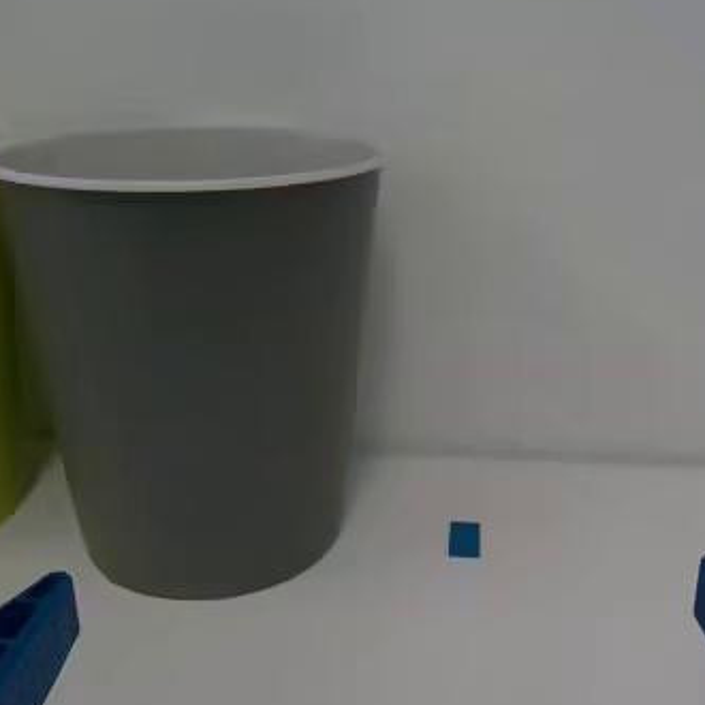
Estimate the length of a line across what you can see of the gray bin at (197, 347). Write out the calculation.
True size: about 28.3 cm
Opposite edges: (179, 129), (179, 597)
Size in pixels = 597 - 129 = 468 px
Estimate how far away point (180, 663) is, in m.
0.405
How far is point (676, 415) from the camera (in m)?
0.593
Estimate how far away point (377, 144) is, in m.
0.531
